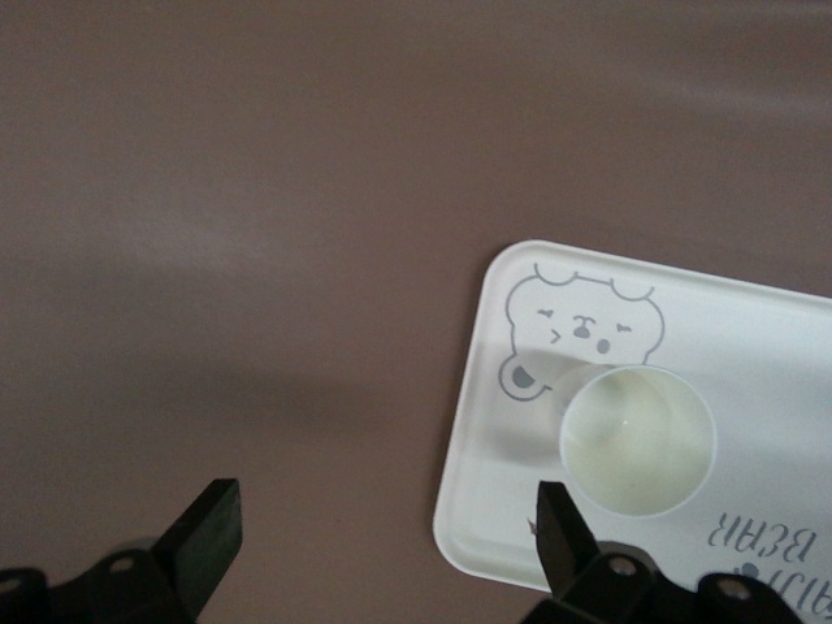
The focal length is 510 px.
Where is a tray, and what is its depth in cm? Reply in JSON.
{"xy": [768, 338], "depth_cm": 32.2}
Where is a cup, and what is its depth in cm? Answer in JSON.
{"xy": [638, 438], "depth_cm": 32.8}
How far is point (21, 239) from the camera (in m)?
0.349
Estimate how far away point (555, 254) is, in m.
0.323
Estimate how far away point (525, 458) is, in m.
0.331
